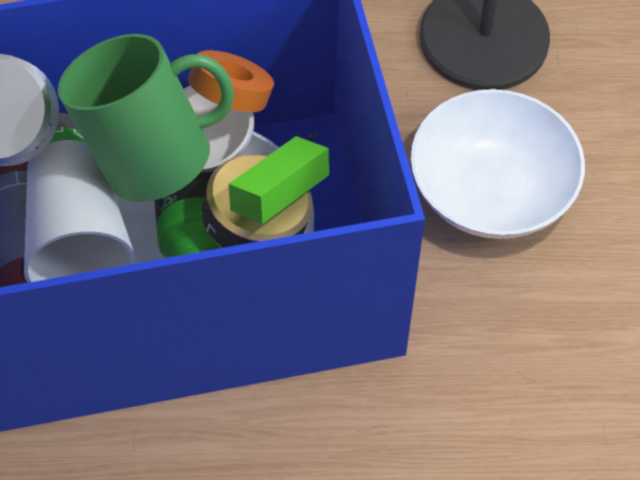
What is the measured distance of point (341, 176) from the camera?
1430 millimetres

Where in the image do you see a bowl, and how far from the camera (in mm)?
(497, 163), 1439 mm

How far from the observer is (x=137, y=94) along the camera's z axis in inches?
45.68

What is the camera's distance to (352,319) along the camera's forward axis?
1.265 m

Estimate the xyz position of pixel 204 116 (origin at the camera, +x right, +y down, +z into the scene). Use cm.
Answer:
(-8.9, -9.5, 123.0)

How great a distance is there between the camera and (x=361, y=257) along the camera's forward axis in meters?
1.182

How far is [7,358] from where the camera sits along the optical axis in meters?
1.198

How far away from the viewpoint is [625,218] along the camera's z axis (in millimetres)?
1416

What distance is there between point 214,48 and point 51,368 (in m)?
0.310

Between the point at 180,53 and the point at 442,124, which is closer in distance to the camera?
the point at 180,53

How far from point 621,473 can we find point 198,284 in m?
0.390

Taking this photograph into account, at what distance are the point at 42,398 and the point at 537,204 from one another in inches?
18.40

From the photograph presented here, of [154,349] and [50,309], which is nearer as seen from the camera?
[50,309]

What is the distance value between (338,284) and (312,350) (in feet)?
0.345

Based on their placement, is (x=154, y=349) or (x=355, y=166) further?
(x=355, y=166)

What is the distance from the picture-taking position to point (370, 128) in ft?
4.209

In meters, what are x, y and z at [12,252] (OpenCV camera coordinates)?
(-0.256, 0.010, 1.322)

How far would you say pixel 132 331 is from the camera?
1.204m
